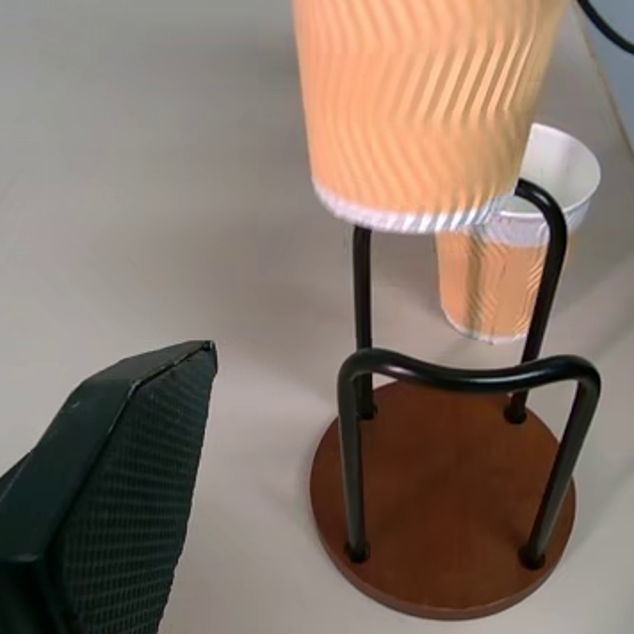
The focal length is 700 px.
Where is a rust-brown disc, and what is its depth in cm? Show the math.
Pixel: (456, 474)
Edge pixels: (310, 487), (572, 520)
Size in the image = sqrt((572 - 310)^2 + (520 - 487)^2) = 264 px
Physical size: about 10.2 cm
Distance = focal length * physical size / size in the image = 700 * 10.2 / 264 = 27.0 cm
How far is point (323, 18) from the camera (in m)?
0.161
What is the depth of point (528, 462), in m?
0.284
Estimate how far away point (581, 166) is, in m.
0.303
